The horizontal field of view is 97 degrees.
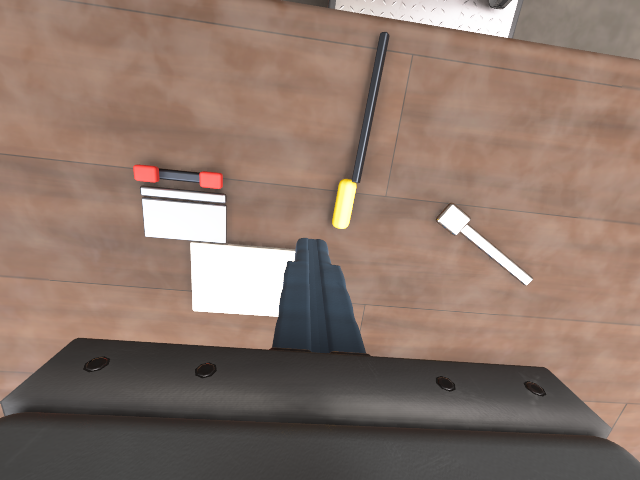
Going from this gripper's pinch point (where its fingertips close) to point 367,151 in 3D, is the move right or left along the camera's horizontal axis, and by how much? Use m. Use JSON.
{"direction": "right", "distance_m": 0.058}

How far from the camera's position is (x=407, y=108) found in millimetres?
293

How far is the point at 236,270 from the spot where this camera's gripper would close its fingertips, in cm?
15.6

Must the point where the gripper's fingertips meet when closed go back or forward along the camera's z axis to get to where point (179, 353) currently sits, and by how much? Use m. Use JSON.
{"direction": "back", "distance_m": 0.138}

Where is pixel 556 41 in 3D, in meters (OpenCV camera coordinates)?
(0.824, -0.692, 0.989)

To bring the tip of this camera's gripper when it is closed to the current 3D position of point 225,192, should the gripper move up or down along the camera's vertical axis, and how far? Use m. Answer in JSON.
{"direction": "up", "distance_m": 0.062}

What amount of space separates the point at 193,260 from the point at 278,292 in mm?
104

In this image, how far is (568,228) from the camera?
345mm

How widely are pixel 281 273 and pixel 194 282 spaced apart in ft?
0.34

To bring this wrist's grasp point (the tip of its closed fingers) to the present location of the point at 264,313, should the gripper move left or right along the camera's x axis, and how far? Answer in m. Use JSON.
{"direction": "left", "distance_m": 0.062}

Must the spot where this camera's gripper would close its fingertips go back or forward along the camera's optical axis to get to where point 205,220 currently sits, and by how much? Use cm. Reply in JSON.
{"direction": "forward", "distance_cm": 10.7}

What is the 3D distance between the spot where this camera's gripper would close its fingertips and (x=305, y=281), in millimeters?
71

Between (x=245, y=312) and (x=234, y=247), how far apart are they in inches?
3.37

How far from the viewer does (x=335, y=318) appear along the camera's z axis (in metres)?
0.11

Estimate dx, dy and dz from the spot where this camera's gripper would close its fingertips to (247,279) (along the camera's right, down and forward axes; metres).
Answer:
(-0.079, 0.037, 0.128)

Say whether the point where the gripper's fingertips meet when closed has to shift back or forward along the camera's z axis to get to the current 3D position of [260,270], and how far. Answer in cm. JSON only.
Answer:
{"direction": "forward", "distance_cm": 12.6}

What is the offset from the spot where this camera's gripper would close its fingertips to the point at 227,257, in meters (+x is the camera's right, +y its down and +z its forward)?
(-0.099, 0.010, 0.118)

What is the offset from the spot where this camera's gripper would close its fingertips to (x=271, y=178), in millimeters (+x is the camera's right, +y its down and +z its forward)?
(-46, -77, 100)

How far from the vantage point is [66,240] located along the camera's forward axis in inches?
12.54

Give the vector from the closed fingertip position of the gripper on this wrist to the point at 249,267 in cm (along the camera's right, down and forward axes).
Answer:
(-7.5, 2.2, 12.4)
